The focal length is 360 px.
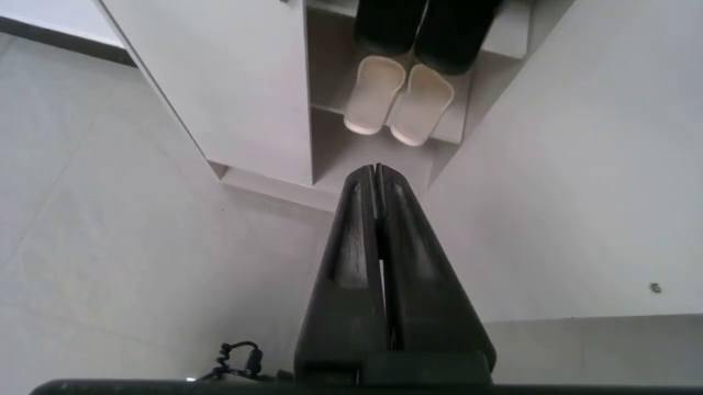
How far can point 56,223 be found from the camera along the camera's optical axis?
103.6 centimetres

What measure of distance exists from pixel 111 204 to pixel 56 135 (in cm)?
33.3

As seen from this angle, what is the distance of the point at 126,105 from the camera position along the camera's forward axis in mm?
1147

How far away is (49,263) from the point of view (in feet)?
3.265

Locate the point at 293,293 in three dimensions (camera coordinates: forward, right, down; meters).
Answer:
(0.965, -0.150, 0.262)

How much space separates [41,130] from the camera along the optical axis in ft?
3.766

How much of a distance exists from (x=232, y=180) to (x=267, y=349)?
491 millimetres

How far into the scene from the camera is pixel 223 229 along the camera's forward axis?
1.026 meters

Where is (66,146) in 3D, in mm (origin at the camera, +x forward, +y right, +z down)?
(1127, -898, -159)

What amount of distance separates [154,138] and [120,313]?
20.71 inches

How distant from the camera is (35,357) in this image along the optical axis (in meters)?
0.921

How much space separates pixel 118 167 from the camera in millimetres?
1100

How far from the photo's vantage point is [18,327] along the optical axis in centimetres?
94.5

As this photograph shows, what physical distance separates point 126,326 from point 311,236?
54.0 cm

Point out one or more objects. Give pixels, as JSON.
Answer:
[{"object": "open door", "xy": [571, 165]}, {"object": "white slippers", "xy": [419, 109]}]
